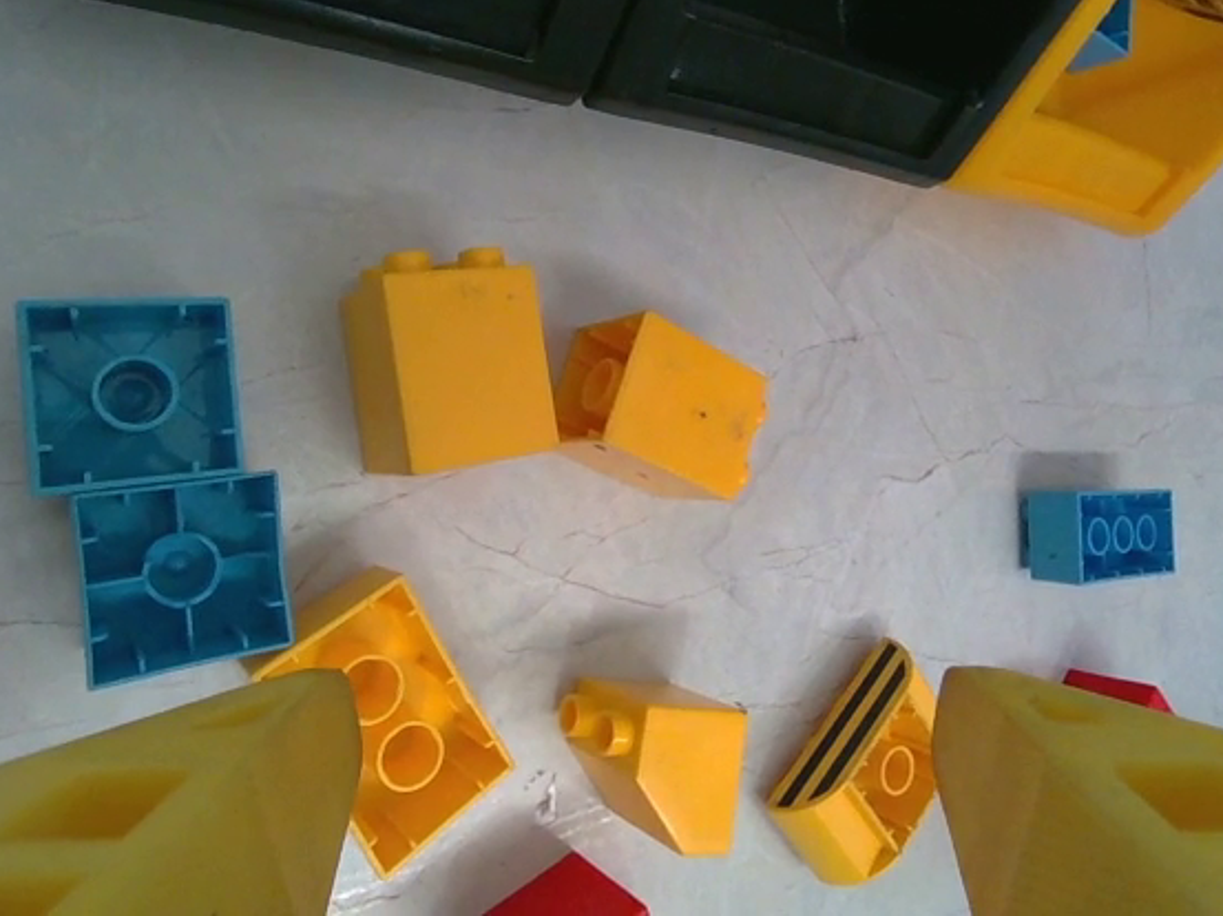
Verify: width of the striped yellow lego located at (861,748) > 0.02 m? Yes
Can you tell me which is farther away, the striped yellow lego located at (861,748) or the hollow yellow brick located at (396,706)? The striped yellow lego is the more distant one.
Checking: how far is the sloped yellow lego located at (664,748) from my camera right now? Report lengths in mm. I'd say 187 mm.
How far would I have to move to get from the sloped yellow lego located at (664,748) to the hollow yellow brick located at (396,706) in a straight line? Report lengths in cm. It's about 5.8 cm.
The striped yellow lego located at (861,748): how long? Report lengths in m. My estimate is 0.060 m.
